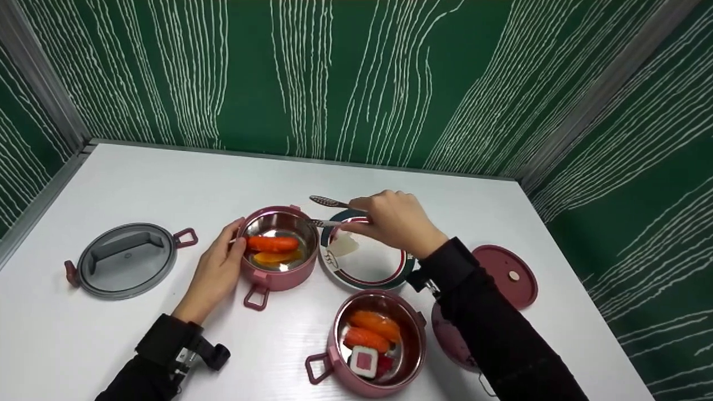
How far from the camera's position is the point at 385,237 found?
443 mm

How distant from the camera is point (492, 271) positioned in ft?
2.12

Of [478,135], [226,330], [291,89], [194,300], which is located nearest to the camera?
[194,300]

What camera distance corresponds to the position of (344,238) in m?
0.60

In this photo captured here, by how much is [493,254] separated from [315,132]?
50.8 centimetres

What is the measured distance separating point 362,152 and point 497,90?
0.35 m

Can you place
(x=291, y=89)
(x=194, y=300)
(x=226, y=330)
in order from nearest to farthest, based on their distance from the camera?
(x=194, y=300)
(x=226, y=330)
(x=291, y=89)

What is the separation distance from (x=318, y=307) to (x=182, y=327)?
0.711 feet

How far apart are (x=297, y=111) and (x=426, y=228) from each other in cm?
43.6

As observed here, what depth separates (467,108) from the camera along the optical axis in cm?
73.0

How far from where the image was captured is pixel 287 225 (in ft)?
1.81

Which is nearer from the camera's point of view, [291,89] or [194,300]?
[194,300]

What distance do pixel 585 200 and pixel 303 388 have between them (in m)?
0.77

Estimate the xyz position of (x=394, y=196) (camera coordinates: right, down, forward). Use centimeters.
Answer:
(5.8, -0.6, 45.4)

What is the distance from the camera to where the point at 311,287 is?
542 millimetres

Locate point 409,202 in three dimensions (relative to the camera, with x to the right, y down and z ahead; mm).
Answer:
(80, 3, 454)

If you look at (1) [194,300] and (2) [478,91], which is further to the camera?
(2) [478,91]

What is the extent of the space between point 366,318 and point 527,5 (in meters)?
0.64

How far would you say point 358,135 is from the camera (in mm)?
760

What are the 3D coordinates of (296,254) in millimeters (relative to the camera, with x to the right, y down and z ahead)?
(-116, 103, 560)

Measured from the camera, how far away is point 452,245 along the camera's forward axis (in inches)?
16.09

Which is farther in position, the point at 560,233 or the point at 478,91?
the point at 560,233

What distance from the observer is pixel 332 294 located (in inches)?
21.31
